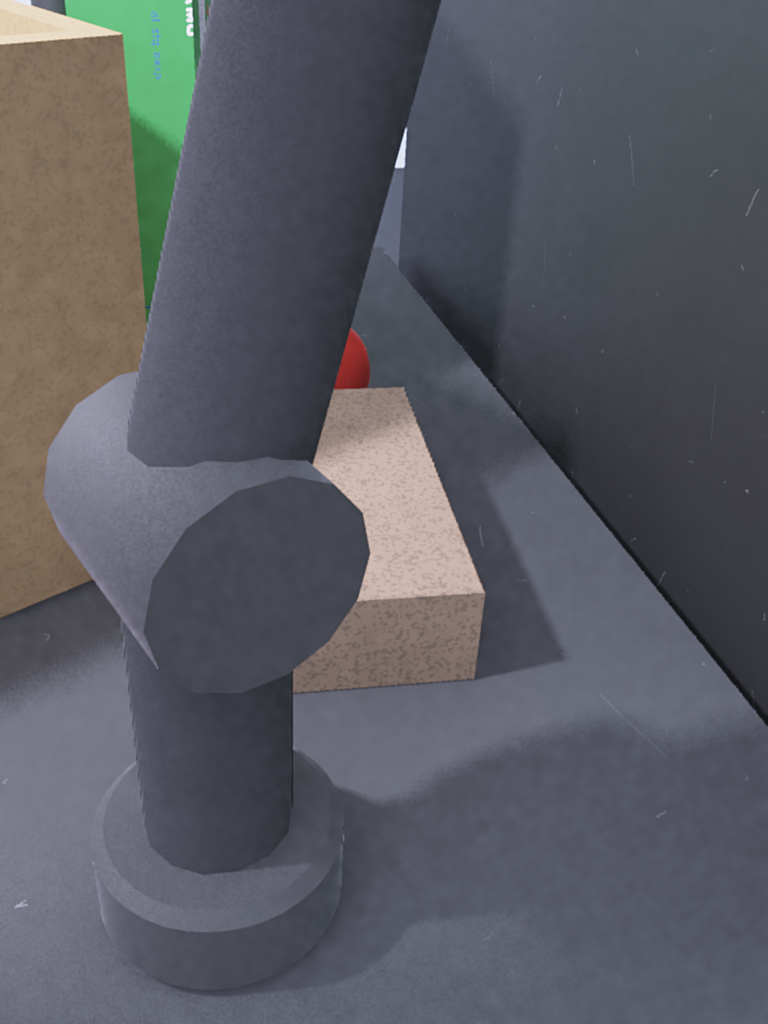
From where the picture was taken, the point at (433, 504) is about forty-five centimetres away.
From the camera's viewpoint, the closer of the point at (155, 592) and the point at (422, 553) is the point at (155, 592).
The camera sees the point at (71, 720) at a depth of forty centimetres.
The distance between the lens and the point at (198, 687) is twenty-four centimetres.
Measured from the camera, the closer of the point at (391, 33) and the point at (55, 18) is the point at (391, 33).
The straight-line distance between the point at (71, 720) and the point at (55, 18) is twenty-six centimetres.
